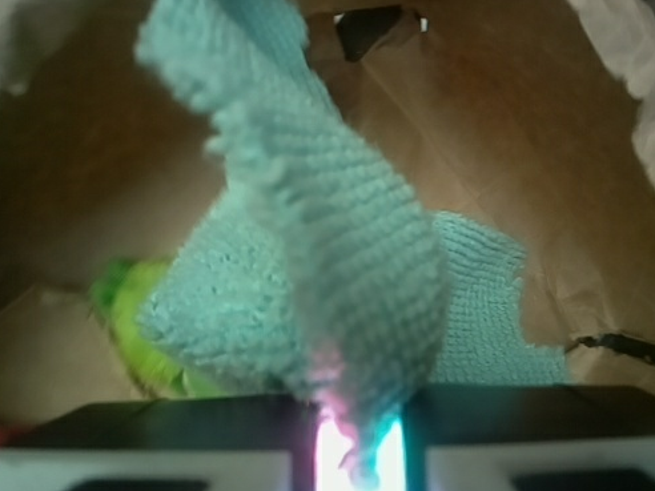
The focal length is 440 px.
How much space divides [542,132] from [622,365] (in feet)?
0.297

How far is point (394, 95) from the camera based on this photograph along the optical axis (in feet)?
0.644

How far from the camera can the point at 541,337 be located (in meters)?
0.185

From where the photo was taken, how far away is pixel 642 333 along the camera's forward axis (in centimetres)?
14.7

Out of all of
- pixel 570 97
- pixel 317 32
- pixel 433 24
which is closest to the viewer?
pixel 570 97

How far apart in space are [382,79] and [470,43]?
5.0 centimetres

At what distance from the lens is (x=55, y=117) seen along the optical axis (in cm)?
14.7

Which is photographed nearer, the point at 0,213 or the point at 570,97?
the point at 570,97

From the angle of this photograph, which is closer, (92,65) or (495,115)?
(92,65)

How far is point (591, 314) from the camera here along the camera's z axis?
16.6cm

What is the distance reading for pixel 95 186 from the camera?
0.606 feet

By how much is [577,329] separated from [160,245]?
0.177 metres

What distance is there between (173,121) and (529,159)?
0.146m

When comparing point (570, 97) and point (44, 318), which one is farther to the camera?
point (44, 318)

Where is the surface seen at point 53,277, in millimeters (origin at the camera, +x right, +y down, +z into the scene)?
(-119, 13, 189)

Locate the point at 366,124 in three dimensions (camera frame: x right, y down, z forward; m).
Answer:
(0.017, -0.053, 0.195)

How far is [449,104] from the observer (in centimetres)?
18.2

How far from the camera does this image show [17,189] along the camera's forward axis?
0.529 ft

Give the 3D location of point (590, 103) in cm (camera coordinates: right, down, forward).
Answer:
(7.9, -4.3, 12.9)

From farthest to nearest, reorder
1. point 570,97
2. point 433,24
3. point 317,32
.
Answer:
point 317,32 > point 433,24 > point 570,97

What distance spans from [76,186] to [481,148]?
0.550 ft

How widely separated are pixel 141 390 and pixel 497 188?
0.573 ft

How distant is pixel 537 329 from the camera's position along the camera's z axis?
18.5cm
